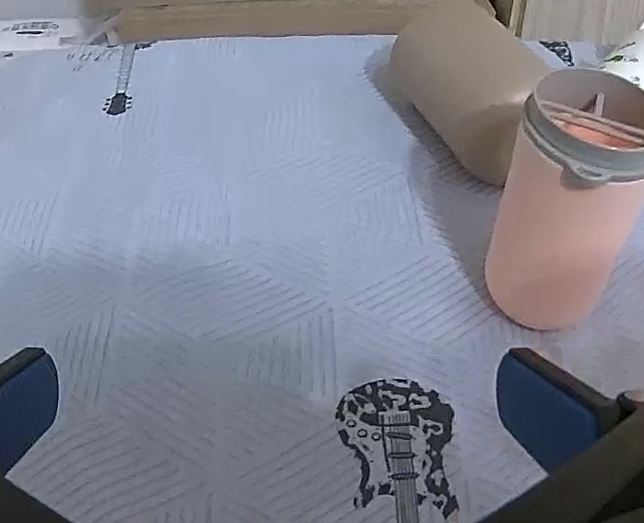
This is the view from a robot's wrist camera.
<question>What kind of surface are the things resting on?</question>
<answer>A pale fabric with guitar pictures</answer>
<question>Tell me the distance between the camera and the pale grey cloth seen at x=225, y=216. (Unit: millimetres) Roughly is fine. Digits only.</question>
<answer>369</answer>
<question>What's the distance to the spot at x=204, y=437 from the camera position? (Unit: millimetres) Roughly is fine. Digits only.</question>
<answer>275</answer>
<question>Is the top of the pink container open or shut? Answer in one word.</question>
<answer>Open</answer>
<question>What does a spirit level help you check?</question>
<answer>Whether a surface is level</answer>
<question>Give me the range from the camera to the spot at x=280, y=349. (Unit: millimetres) Roughly is fine. Digits only.</question>
<answer>310</answer>
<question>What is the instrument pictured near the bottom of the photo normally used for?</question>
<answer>Playing music</answer>
